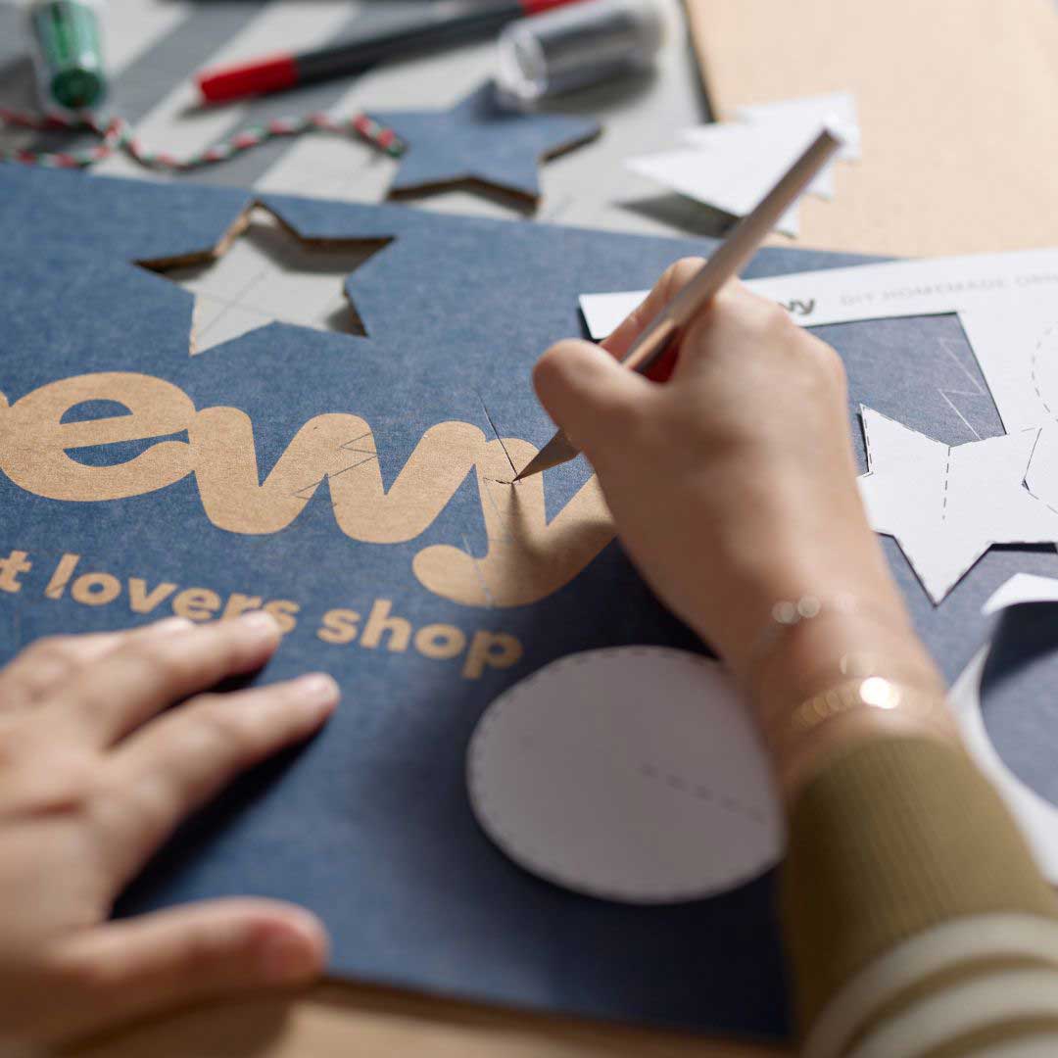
- grip width for the red pen cap located at [249, 78] (centimeters): 1.2
- grip width for the white paper template located at [626, 778] (centimeters): 7.6
- max dimension of the blue cardboard scrap located at [479, 145] (centimeters): 8.2
- nearest pick (the white paper template located at [626, 778], the blue cardboard scrap located at [479, 145]): white paper template
- longest extent of the cardboard star cutout located at [267, 279] (centimeters): 8.3
